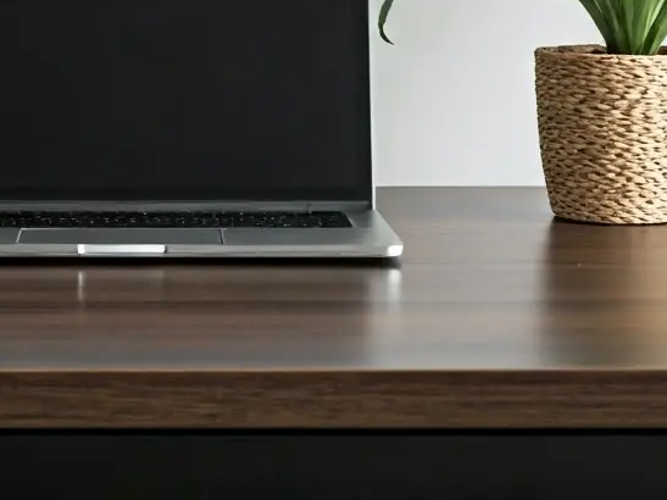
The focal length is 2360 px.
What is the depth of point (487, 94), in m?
1.681
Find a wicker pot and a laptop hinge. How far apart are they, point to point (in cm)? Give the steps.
Wicker pot: pixel (620, 132), depth: about 150.8 cm
Laptop hinge: pixel (129, 205), depth: about 152.6 cm
Offset in the image plane: about 31.7 cm
Depth offset = 152.6 - 150.8 = 1.8 cm
Total distance = sqrt(offset in the image plane^2 + depth offset^2) = sqrt(31.7^2 + 1.8^2) = 31.8 cm
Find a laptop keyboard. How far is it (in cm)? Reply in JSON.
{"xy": [118, 221], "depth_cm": 149.8}
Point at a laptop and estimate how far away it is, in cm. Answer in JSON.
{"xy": [120, 83], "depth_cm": 154.0}
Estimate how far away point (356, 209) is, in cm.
152.3
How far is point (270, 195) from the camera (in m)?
1.528
